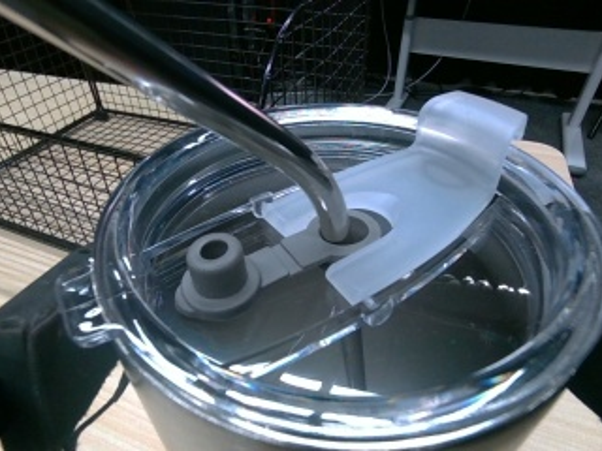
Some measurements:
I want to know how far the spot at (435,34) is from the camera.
About 1.829 metres
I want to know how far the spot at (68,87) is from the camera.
About 0.574 metres
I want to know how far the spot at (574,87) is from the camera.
About 2.034 metres
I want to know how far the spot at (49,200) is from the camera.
About 0.359 metres
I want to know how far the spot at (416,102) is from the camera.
About 2.029 metres
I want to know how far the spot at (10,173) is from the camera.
About 0.387 metres
